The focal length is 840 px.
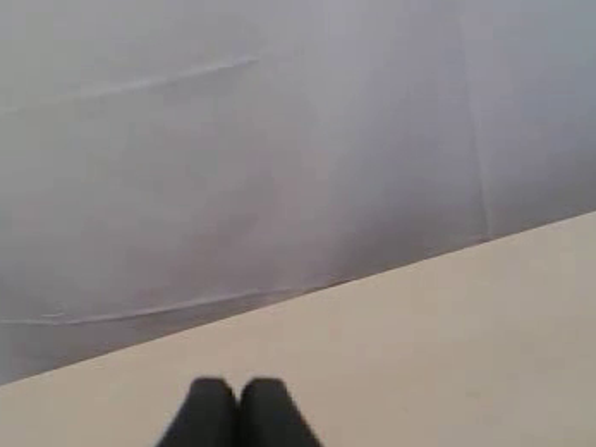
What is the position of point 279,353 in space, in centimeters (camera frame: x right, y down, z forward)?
(-1.4, 9.7, 63.5)

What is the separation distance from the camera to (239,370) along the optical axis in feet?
2.060

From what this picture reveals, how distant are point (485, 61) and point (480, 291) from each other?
311mm

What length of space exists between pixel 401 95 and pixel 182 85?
221 millimetres

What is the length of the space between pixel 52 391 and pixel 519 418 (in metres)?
0.386

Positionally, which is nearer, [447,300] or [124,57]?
[447,300]

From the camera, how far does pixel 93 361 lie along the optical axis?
0.715 meters

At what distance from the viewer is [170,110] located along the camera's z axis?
868mm

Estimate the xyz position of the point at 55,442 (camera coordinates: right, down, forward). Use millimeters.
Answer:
(-178, 162, 612)

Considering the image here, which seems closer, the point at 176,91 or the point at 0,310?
the point at 176,91

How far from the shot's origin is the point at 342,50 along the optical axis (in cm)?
85.1

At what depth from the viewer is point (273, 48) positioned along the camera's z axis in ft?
2.784

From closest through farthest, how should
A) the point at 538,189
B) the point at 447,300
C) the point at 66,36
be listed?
the point at 447,300
the point at 66,36
the point at 538,189

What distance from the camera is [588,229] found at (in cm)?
67.3

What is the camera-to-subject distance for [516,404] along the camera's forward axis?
500 millimetres

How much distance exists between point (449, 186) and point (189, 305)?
1.024 ft

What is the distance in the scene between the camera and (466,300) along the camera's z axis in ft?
2.064

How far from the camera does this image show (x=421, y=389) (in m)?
0.541

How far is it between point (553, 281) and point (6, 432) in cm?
42.6

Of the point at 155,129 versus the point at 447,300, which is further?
the point at 155,129

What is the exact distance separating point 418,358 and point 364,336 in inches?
2.26

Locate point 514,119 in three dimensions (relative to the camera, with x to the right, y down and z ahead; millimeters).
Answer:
(216, -105, 882)

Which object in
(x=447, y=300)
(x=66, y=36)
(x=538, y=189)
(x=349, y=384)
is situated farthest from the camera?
(x=538, y=189)
